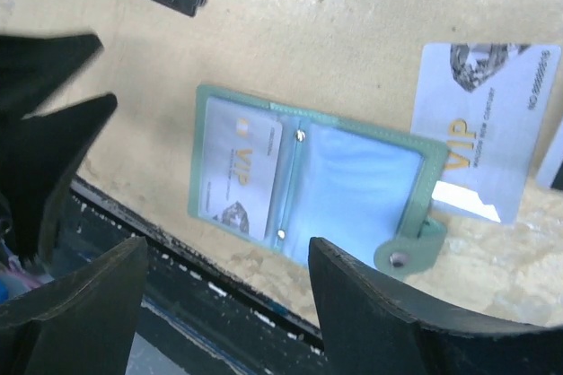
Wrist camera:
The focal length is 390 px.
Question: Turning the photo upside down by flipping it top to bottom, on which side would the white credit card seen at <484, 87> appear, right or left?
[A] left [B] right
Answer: [B]

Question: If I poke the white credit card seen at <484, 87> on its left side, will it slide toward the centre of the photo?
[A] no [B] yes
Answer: [A]

